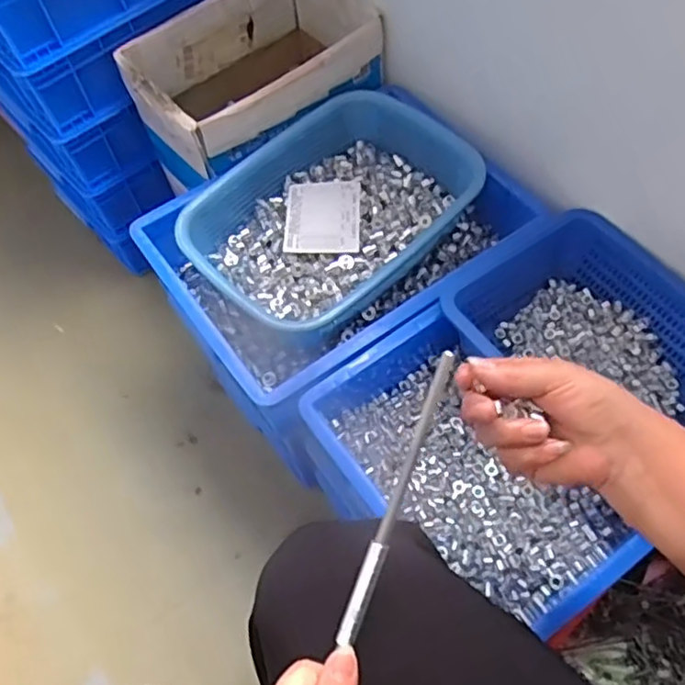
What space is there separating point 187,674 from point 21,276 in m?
0.724

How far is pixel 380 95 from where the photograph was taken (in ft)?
2.708

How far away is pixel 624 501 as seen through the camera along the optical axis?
404 mm

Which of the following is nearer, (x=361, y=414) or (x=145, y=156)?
(x=361, y=414)

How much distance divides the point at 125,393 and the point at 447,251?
55.9 cm

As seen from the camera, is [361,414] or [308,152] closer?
[361,414]

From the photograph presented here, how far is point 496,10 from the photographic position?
2.391 feet

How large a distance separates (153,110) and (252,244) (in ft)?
0.676

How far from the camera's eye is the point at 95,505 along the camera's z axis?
928mm

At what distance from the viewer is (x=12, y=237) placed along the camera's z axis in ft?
3.811

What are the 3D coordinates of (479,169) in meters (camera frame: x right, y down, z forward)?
(0.164, -0.207, 0.768)

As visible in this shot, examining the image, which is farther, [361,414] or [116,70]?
[116,70]

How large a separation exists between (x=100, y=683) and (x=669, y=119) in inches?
36.68

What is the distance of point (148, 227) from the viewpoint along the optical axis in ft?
2.515

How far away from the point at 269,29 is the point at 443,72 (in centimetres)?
28.8

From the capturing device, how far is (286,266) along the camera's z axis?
77.2 cm

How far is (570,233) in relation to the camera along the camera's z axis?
0.751 meters

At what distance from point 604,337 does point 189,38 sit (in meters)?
0.664

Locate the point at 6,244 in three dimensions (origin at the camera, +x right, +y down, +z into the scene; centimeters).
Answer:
(-60.6, -17.6, 115.7)

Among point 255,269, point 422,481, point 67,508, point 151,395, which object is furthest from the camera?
point 151,395

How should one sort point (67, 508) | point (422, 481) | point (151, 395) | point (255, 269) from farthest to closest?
point (151, 395) > point (67, 508) > point (255, 269) > point (422, 481)

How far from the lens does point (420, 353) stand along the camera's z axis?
0.751 m

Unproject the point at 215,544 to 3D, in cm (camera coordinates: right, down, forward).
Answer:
(-17.8, 28.3, 89.5)
